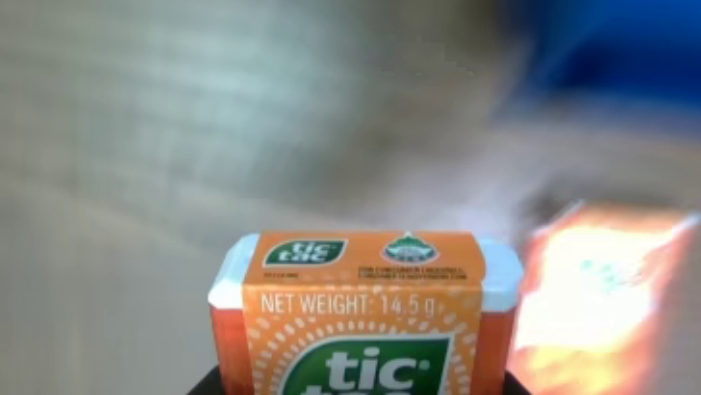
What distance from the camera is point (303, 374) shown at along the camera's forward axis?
7.3 cm

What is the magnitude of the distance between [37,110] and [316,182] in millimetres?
86

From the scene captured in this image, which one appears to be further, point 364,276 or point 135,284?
point 135,284

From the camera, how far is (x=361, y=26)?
17.6 centimetres

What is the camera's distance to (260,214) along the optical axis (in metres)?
0.190

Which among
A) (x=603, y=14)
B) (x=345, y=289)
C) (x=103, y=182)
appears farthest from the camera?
(x=103, y=182)

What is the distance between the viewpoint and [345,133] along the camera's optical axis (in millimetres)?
183

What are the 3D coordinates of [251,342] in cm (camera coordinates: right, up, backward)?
(-1.1, -1.7, -7.3)

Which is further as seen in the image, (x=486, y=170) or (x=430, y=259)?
(x=486, y=170)

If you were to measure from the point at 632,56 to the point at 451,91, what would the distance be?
0.050 m

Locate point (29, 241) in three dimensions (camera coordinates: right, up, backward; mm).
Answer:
(-100, -14, -195)

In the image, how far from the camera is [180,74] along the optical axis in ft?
0.595

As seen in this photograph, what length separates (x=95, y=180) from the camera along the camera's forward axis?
0.189m

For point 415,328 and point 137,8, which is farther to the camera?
point 137,8

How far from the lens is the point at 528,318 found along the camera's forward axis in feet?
0.595

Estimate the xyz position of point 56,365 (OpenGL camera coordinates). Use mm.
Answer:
(-95, -54, -204)

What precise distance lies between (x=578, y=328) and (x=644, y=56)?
78 mm

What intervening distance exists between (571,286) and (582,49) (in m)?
0.066

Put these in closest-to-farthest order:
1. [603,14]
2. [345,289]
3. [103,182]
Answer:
[345,289], [603,14], [103,182]

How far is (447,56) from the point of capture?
0.580 ft

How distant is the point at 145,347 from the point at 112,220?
4.3cm

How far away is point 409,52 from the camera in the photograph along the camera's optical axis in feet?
0.581
